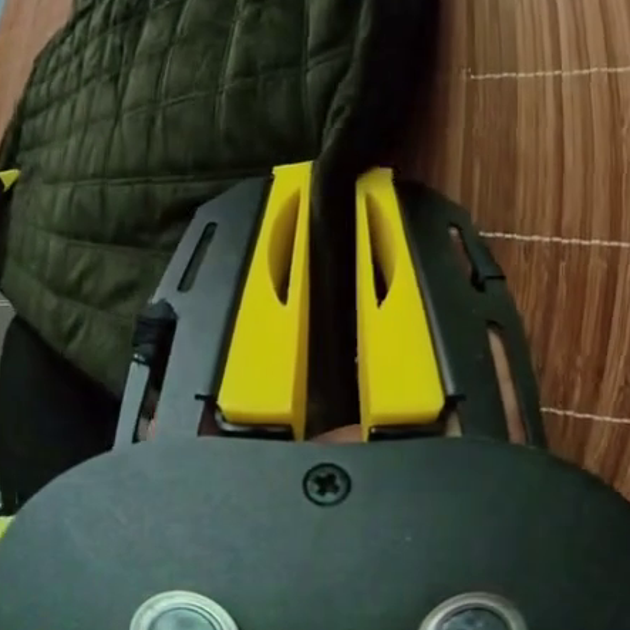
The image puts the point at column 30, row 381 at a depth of fifty-four centimetres.
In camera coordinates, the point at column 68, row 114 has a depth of thirty-six centimetres.
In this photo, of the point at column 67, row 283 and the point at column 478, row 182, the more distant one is the point at column 67, row 283.
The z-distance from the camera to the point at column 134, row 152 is twenty-seven centimetres.
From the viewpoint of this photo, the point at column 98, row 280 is thirty-one centimetres away.
